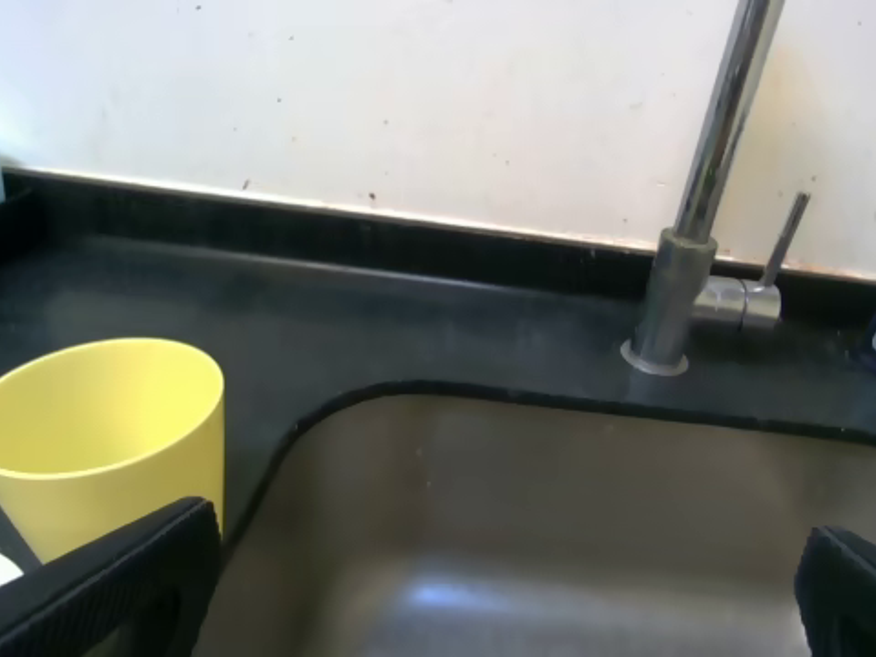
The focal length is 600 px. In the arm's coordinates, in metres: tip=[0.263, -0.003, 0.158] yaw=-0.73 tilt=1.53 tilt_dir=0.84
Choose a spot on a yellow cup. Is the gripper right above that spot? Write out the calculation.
Yellow cup: pixel (95, 448)
Where the gripper would land: below the picture
Gap right in the picture ≈ -0.156 m
Gap up in the picture ≈ 0.107 m
Picture right, in the arm's axes = (cos(yaw), sin(yaw)) = (cos(-0.73), sin(-0.73)) = (0.745, -0.667)
Picture up, in the arm's axes = (-sin(yaw), cos(yaw)) = (0.667, 0.745)
Move = gap right * picture right + gap up * picture up = -0.156 * (0.745, -0.667) + 0.107 * (0.667, 0.745) = (-0.045, 0.184) m
Goal = tip + move = (0.263, -0.003) + (-0.045, 0.184) = (0.218, 0.181) m
Distance to move = sqrt((-0.045)^2 + 0.184^2) = 0.189 m
Lined up (within 0.02 m)? 0.189 >= 0.02, so no
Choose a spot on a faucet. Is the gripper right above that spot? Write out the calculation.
Faucet: pixel (712, 183)
Where the gripper would land: below the picture
Gap right in the picture ≈ 0.115 m
Gap up in the picture ≈ 0.283 m
Picture right, in the arm's axes = (cos(yaw), sin(yaw)) = (cos(-0.73), sin(-0.73)) = (0.745, -0.667)
Picture up, in the arm's axes = (-sin(yaw), cos(yaw)) = (0.667, 0.745)
Move = gap right * picture right + gap up * picture up = 0.115 * (0.745, -0.667) + 0.283 * (0.667, 0.745) = (0.274, 0.134) m
Goal = tip + move = (0.263, -0.003) + (0.274, 0.134) = (0.537, 0.131) m
Distance to move = sqrt(0.274^2 + 0.134^2) = 0.305 m
Lined up (within 0.02 m)? 0.305 >= 0.02, so no
